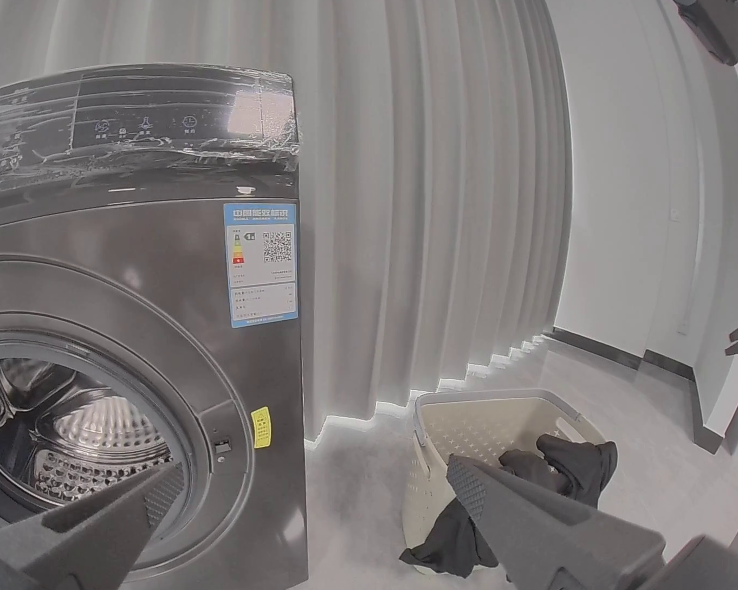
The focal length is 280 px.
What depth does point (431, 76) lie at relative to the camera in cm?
85.7

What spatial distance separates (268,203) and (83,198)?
0.494 ft

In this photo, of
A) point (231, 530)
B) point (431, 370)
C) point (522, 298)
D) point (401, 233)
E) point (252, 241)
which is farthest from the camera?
point (522, 298)

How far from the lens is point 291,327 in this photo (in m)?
0.27

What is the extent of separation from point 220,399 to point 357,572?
0.56 metres

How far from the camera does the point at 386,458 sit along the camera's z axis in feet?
2.72

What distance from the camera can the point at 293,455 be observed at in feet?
0.99

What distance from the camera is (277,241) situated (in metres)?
0.24

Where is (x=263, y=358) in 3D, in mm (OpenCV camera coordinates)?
(-101, 61, 254)

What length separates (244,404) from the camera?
0.25 metres

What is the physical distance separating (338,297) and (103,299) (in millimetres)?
731

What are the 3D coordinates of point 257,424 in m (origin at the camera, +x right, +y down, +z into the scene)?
(-0.115, 0.138, 0.262)

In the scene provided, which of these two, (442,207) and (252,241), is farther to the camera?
(442,207)

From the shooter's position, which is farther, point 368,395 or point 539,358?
point 539,358

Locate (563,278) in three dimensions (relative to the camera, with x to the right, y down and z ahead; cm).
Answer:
(148.6, -15.1, 198.7)

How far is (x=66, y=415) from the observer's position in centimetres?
31.8

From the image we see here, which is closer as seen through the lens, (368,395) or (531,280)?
(368,395)

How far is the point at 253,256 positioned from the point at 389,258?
732 millimetres

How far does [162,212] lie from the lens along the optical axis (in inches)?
6.94

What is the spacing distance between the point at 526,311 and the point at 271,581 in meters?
1.79

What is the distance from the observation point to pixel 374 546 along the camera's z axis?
520 mm

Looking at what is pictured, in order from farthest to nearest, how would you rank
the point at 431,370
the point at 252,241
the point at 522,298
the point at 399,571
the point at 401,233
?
the point at 522,298 > the point at 431,370 > the point at 401,233 > the point at 399,571 > the point at 252,241

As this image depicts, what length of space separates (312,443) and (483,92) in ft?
5.00
